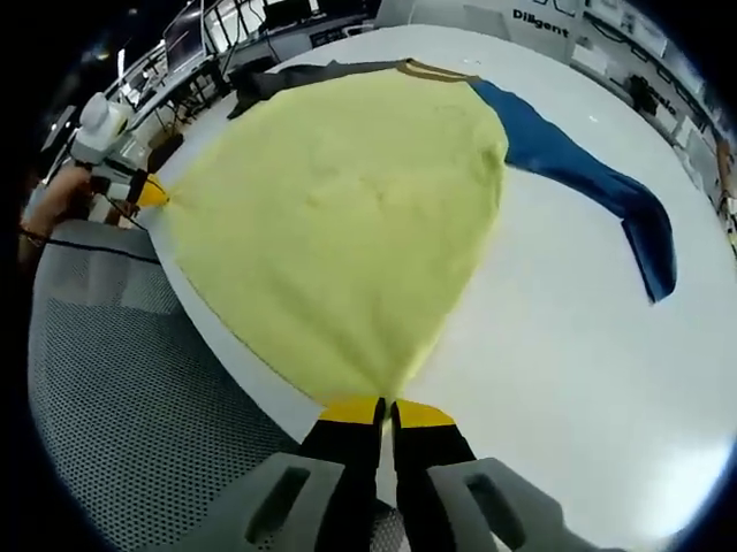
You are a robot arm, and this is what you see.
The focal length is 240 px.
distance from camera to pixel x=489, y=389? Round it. 12 cm
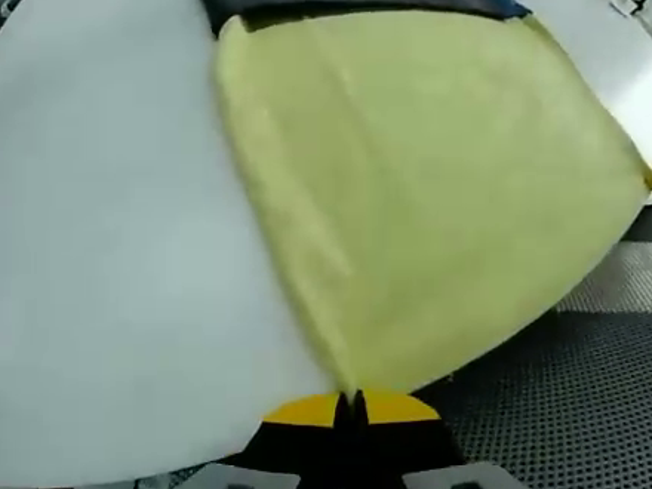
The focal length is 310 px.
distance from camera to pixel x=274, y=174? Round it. 14 cm
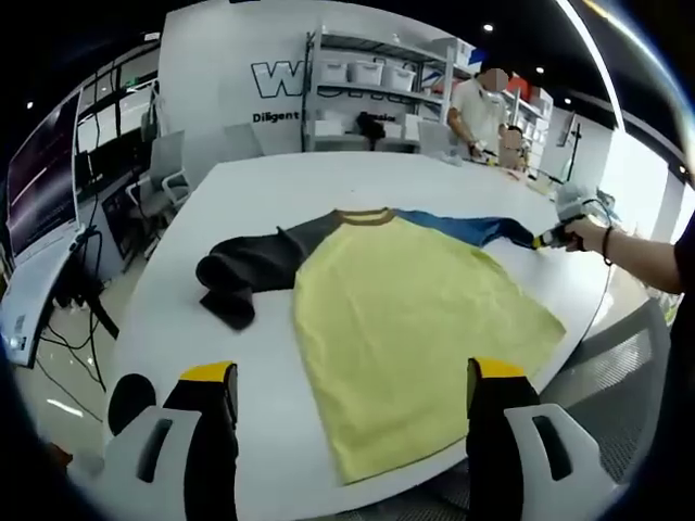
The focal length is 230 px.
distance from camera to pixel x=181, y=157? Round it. 134 cm
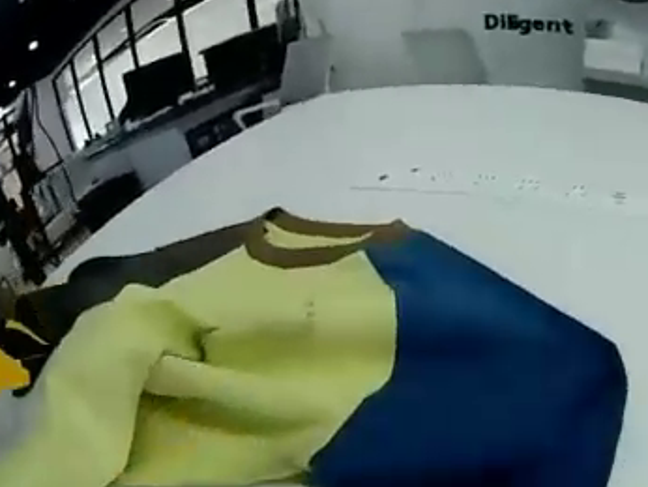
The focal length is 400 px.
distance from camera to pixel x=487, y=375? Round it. 16 cm
